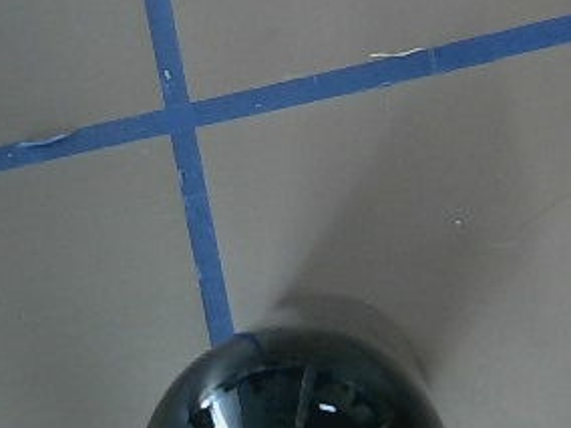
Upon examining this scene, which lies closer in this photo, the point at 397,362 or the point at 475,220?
the point at 397,362

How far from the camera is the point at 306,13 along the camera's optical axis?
35.8cm

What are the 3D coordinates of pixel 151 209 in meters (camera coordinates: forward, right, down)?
(0.363, -0.052, -0.002)

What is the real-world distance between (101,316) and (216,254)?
5.2 cm

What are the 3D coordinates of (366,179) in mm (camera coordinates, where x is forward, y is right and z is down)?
(355, 31, -13)

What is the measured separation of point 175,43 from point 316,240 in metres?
0.094

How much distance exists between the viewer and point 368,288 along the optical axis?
0.355m

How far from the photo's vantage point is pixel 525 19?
13.76 inches

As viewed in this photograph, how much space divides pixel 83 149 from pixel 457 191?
14.6 cm

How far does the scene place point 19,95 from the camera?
14.54 inches

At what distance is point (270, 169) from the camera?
14.13 inches

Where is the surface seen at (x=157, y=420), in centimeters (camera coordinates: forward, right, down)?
(20.9, -2.9, 4.7)

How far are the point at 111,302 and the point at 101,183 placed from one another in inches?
1.85

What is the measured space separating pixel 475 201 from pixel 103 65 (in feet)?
0.502

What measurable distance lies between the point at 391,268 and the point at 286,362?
156 mm

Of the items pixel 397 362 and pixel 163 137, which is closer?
pixel 397 362

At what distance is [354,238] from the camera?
1.166 ft

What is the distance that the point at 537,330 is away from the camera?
34.8 cm

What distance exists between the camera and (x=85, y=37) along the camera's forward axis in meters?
0.367

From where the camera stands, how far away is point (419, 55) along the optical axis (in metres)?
0.353
